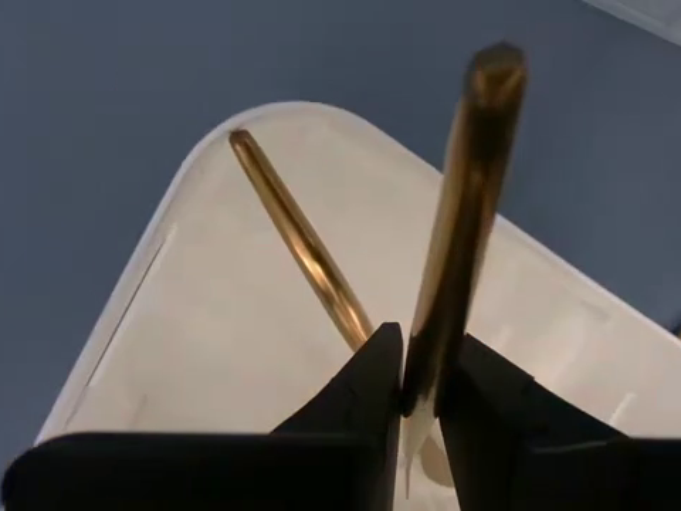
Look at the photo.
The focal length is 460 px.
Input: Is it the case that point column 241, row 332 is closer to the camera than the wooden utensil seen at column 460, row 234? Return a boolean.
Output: False
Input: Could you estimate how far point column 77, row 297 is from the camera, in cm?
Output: I'd estimate 16.2 cm.
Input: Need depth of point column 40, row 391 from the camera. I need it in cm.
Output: The depth is 17.1 cm.
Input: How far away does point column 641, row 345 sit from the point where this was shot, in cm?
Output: The camera is 22.0 cm from point column 641, row 345.
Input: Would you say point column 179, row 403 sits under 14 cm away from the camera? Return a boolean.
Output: False
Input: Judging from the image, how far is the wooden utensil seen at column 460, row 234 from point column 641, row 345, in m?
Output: ~0.211 m
